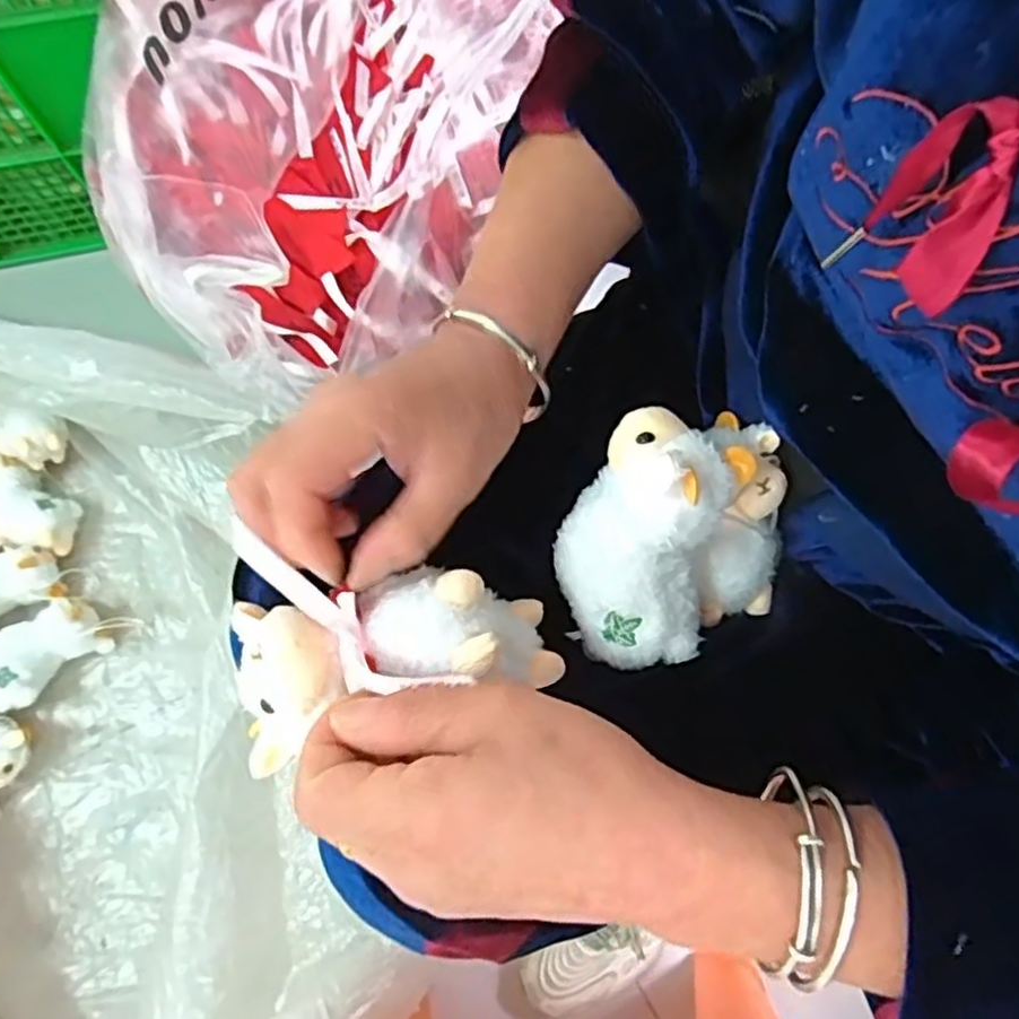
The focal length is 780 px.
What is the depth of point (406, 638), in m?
0.29
